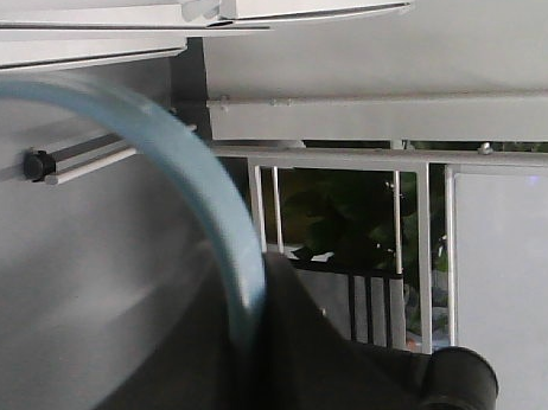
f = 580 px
From the camera's viewpoint, the farther of the spot at 106,47 and the spot at 154,123 is the spot at 106,47.
From the camera's viewpoint, the farther of the spot at 55,49 and the spot at 484,335 is the spot at 484,335.
From the camera's viewpoint, the farther of the spot at 276,407 and the spot at 526,168 is the spot at 526,168.
The straight-line distance between the spot at 55,49 and the spot at 154,123 is 0.99 m.
In camera coordinates, the spot at 454,203 has a depth of 1.14 m.
The distance from the spot at 454,203 to the spot at 106,47 is 0.74 m.
